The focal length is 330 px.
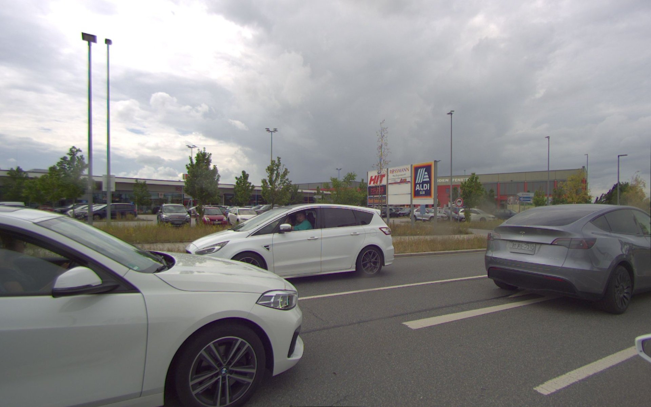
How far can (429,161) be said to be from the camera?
22.4m

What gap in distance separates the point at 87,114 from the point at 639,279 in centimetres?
1626

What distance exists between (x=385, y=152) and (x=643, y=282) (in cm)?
1543

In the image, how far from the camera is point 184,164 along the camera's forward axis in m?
20.9

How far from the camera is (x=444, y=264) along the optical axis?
908 cm

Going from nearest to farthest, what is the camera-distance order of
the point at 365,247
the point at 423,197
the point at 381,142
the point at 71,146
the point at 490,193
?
1. the point at 365,247
2. the point at 381,142
3. the point at 423,197
4. the point at 71,146
5. the point at 490,193

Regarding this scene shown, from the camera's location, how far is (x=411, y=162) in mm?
23875

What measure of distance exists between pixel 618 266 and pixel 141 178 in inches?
2763

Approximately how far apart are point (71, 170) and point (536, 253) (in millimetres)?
36402

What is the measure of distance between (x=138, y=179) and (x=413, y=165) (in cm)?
5561

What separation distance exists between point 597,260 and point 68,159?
36795mm

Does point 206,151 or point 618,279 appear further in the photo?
point 206,151

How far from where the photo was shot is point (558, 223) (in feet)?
16.5

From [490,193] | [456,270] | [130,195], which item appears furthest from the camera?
[490,193]

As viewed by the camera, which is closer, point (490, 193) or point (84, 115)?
point (84, 115)

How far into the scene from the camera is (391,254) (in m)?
7.90

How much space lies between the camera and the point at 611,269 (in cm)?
490

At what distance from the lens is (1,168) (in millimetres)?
47969

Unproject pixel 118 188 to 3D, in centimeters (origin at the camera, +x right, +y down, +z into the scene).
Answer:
(-3999, -314, 6386)

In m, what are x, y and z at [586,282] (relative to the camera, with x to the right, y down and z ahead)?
(3.61, 1.02, 4.65)

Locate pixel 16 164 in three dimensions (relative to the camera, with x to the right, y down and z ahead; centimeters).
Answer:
(-4507, -572, 4828)

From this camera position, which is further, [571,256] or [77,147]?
[77,147]

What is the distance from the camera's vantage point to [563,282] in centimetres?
480
